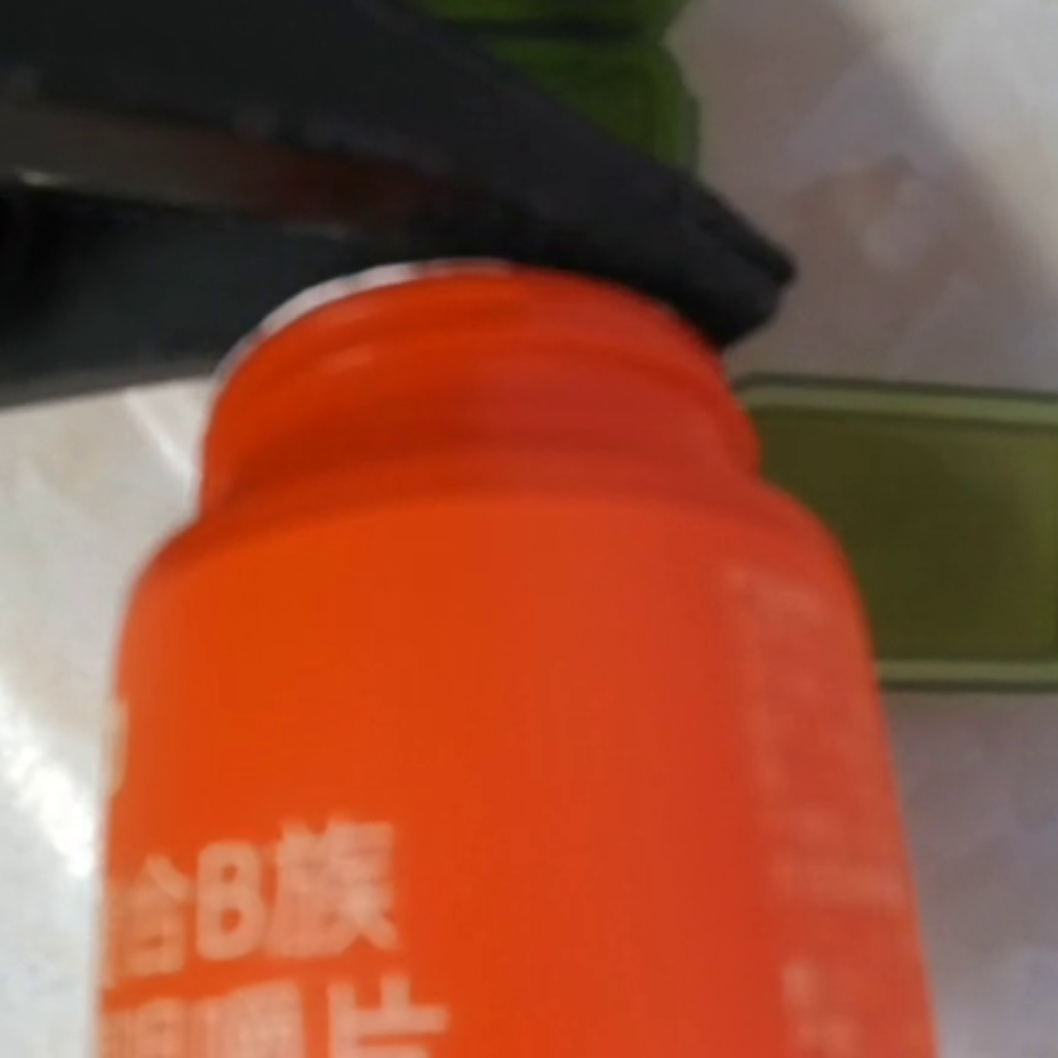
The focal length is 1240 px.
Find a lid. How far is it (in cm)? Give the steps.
Location: (964, 499)
Opposite edges: (932, 390), (932, 687)
Apparent size = 687 - 390 = 297 px
Actual size ~ 2.8 cm
Depth = focal length * actual size / apparent size = 1240 * 2.8 / 297 = 11.7 cm
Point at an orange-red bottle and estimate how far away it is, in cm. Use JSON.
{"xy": [507, 767], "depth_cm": 5.6}
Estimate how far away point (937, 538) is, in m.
0.111
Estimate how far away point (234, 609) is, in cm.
6.4
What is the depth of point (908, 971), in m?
0.062
